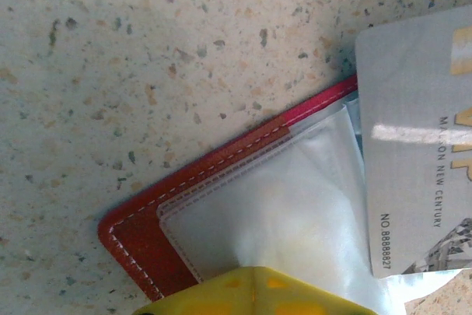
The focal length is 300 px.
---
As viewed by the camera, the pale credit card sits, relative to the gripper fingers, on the right.
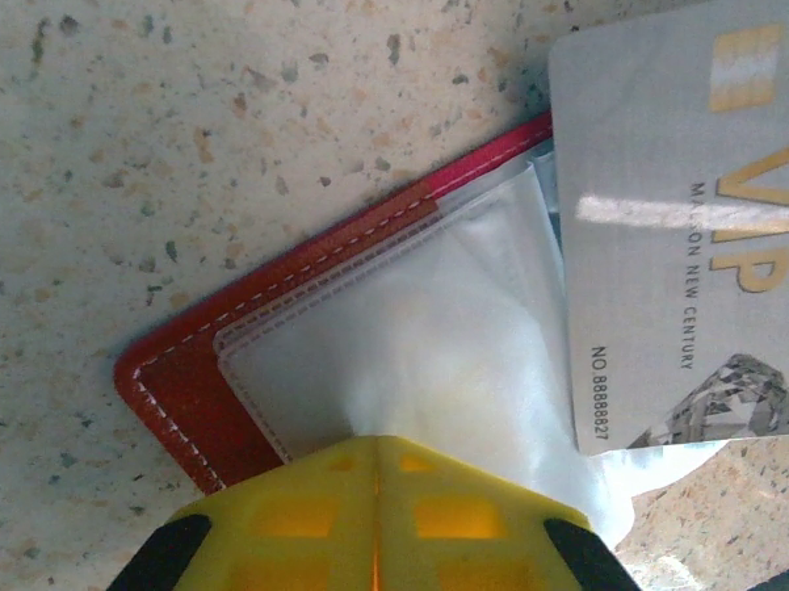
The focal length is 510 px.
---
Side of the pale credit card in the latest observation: right.
